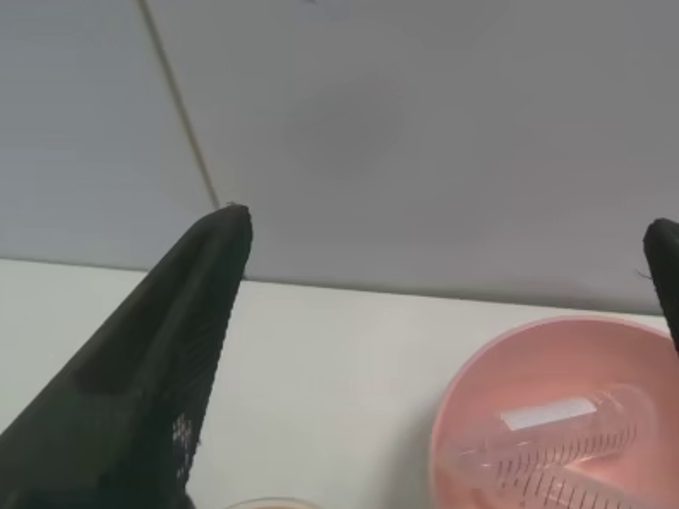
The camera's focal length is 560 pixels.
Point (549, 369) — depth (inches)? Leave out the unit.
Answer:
10.7
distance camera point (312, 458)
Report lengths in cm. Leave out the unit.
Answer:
30.5
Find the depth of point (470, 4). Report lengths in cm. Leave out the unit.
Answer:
22.3
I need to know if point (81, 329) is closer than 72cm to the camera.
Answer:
Yes
